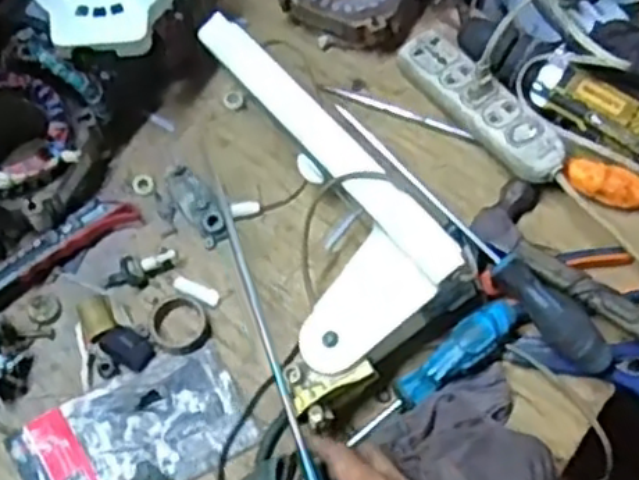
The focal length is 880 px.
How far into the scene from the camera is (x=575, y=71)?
731 millimetres

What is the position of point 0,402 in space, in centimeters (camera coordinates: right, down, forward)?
(-25.1, 12.8, 68.5)

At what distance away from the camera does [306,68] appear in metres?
0.807

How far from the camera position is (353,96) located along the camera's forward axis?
30.84 inches

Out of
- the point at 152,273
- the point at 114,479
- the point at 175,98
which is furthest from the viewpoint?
the point at 175,98

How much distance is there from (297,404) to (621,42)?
39.5 cm

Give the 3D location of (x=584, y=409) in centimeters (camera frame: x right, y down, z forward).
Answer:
(20.9, 13.4, 68.2)

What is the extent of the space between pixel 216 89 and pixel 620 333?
40.9 centimetres

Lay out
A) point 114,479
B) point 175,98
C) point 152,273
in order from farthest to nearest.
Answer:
point 175,98
point 152,273
point 114,479

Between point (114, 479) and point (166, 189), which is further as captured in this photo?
point (166, 189)

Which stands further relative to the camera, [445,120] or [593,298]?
[445,120]

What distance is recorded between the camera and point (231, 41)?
2.317ft

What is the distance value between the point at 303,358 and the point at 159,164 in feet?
0.774

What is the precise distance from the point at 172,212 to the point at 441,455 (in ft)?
1.002

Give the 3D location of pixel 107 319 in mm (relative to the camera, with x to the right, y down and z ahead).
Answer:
(-171, 64, 707)

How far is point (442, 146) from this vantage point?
2.538 ft

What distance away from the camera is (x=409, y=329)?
64.6 cm

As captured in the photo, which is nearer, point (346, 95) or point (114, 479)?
point (114, 479)

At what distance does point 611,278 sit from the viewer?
731mm

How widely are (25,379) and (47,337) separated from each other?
37 mm

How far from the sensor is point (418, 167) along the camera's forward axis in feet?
2.520

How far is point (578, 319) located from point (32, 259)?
1.435 ft

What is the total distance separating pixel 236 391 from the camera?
2.256 feet
